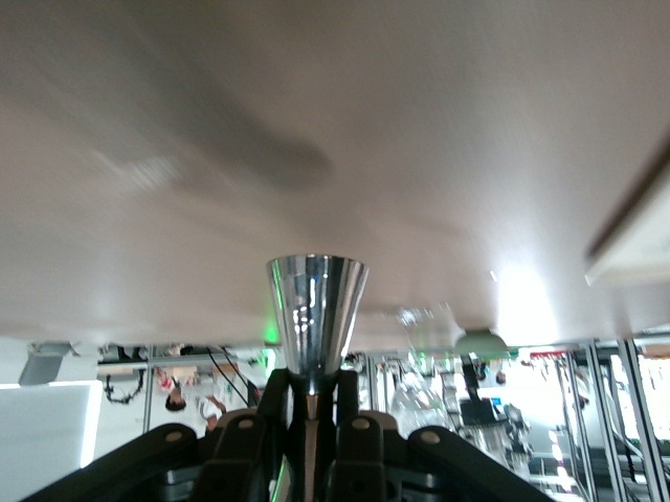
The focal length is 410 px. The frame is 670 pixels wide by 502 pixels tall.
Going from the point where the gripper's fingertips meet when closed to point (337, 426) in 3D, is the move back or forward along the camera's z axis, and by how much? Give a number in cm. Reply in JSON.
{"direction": "back", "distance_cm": 3.7}

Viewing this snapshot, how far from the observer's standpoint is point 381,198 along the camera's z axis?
187mm

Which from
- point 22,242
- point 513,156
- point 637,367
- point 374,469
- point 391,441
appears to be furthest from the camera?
point 637,367

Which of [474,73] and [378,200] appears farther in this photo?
[378,200]

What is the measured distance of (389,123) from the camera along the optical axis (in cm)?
13.1

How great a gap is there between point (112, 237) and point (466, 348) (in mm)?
870

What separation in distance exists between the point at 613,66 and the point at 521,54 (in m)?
0.03

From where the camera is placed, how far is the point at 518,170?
16.7 centimetres

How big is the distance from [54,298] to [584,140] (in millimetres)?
436

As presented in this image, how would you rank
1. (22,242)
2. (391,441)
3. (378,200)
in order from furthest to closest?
1. (22,242)
2. (378,200)
3. (391,441)

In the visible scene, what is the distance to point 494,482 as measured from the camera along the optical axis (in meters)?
0.09

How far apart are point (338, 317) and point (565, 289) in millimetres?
386

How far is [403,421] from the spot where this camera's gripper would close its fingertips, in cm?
43.9

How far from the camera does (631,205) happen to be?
207 mm

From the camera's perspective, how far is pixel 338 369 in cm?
15.1

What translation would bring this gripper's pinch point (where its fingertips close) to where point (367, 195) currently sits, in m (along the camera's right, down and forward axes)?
(0.024, -0.090, 0.020)

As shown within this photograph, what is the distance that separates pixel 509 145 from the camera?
0.481 ft

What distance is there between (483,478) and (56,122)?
154mm

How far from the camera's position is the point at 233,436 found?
0.367ft

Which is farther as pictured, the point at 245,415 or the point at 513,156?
the point at 513,156

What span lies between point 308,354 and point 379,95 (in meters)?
0.09

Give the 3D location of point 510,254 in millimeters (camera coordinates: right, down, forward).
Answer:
(126, -1, 295)

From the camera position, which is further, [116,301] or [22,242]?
[116,301]

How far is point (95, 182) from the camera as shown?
0.528 ft

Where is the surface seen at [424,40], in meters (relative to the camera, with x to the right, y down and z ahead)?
(0.021, -0.052, 0.097)

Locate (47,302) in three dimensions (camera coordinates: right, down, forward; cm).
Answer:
(-29.1, 4.7, 40.3)

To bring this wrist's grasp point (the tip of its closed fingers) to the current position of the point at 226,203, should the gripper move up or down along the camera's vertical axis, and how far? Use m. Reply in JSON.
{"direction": "up", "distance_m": 0.086}
